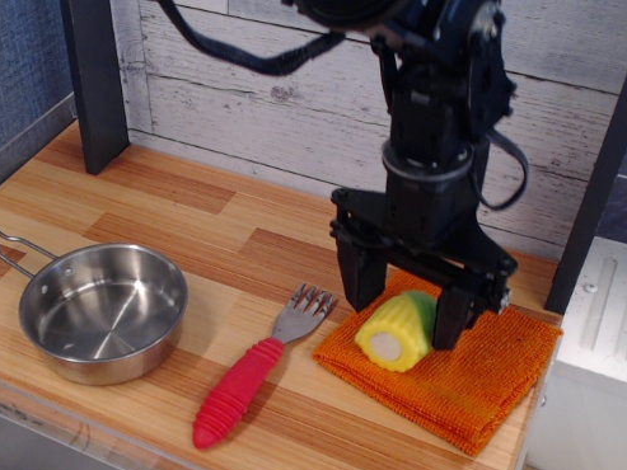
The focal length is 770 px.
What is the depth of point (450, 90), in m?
0.324
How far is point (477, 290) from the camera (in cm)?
37.1
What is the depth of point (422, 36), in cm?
27.8
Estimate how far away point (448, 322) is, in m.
0.387
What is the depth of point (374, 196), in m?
0.405
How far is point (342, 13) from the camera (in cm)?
24.2
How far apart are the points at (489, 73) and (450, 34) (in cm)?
4.3
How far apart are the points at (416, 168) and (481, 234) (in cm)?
5.8
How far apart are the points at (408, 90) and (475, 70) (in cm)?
3.2
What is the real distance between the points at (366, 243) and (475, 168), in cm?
6.8
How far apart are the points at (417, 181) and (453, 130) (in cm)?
2.6
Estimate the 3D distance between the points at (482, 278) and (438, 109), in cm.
9.0
